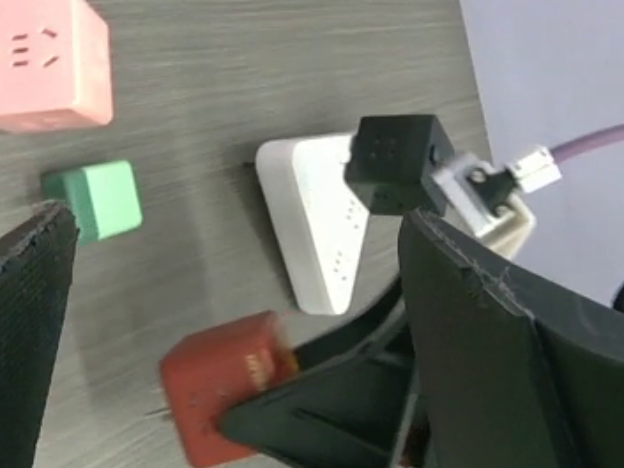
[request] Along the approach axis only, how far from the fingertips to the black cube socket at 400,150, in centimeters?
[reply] around 22.6 cm
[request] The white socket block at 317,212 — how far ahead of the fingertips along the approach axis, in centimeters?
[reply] around 18.2 cm
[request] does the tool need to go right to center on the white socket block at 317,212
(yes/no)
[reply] yes
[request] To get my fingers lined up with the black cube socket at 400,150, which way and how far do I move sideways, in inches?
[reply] 4.2 in right
